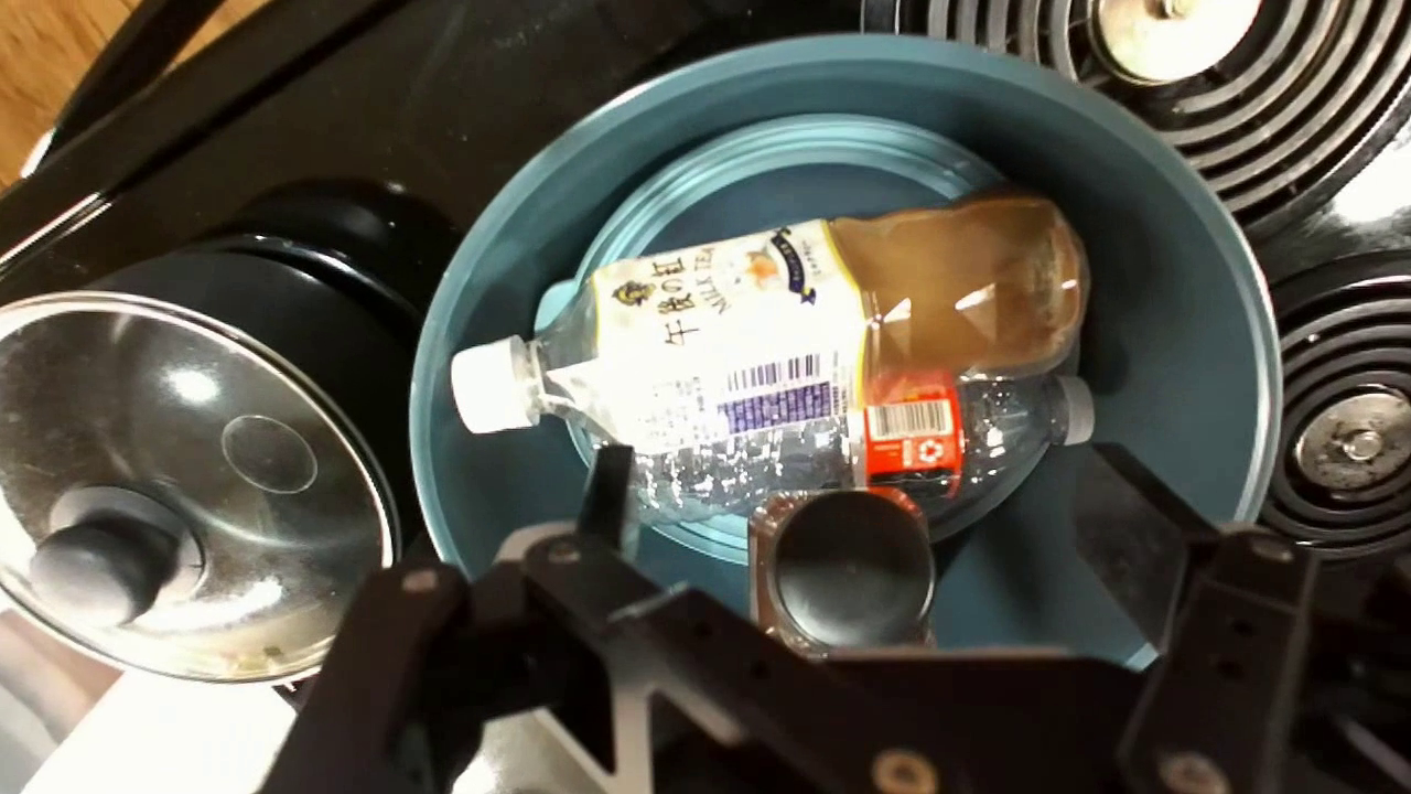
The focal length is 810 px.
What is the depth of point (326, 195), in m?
0.37
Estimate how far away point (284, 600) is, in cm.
34.8
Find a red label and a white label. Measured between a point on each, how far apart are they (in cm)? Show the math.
Red label: at (913, 406), depth: about 30.7 cm
White label: at (732, 326), depth: about 26.1 cm
Gap across the image: about 7.5 cm
Depth gap = 30.7 - 26.1 = 4.6 cm
Distance = sqrt(gap across the image^2 + depth gap^2) = sqrt(7.5^2 + 4.6^2) = 8.8 cm
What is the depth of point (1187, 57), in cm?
32.2
